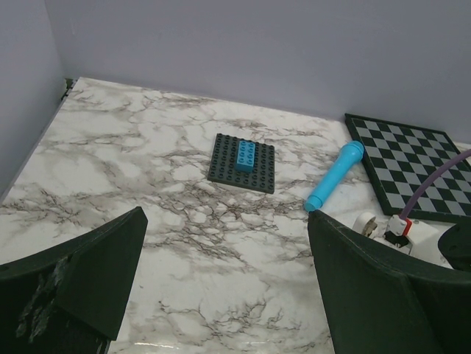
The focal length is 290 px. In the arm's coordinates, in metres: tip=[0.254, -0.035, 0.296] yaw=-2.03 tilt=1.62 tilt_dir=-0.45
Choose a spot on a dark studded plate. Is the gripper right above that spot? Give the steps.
Dark studded plate: at (259, 180)
Where the gripper would land: (181, 348)
Gap right in the image: about 0.110 m
Gap up in the image: about 0.287 m
Image right, in the arm's axes = (cos(yaw), sin(yaw)) = (cos(-2.03), sin(-2.03)) = (-0.443, -0.896)
Image up, in the arm's axes = (-sin(yaw), cos(yaw)) = (0.896, -0.443)
Move = gap right * image right + gap up * image up = 0.110 * (-0.443, -0.896) + 0.287 * (0.896, -0.443) = (0.208, -0.226) m
Goal = tip + move = (0.254, -0.035) + (0.208, -0.226) = (0.462, -0.261) m
Distance to move = sqrt(0.208^2 + (-0.226)^2) = 0.307 m
Lined up (within 0.02 m)? 0.307 >= 0.02, so no
